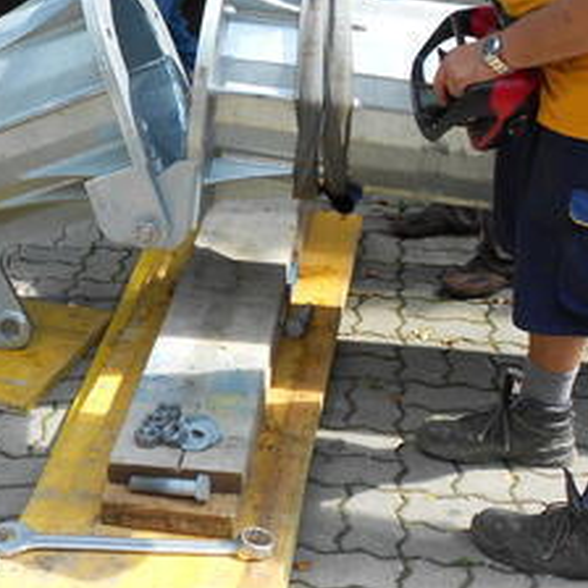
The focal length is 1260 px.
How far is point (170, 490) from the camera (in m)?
2.337
